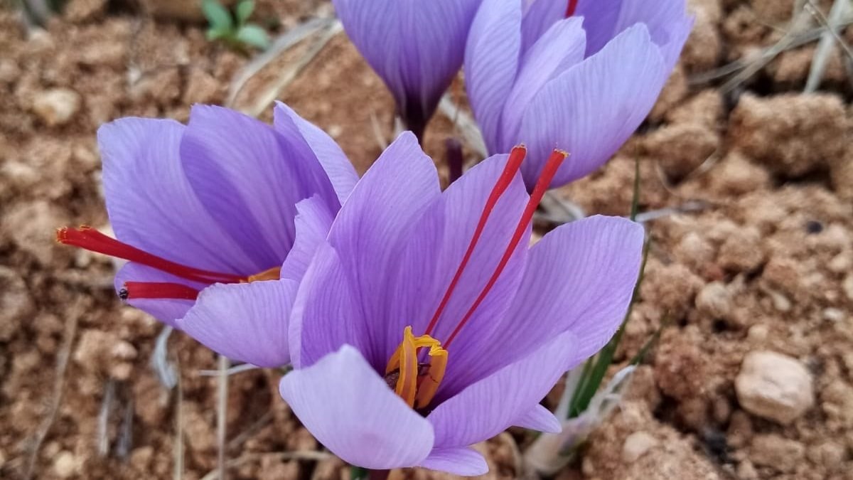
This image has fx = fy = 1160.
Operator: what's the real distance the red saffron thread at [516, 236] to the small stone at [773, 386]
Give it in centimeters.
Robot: 6.2
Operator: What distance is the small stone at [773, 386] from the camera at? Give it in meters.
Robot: 0.170
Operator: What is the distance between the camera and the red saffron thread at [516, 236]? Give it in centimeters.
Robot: 12.9
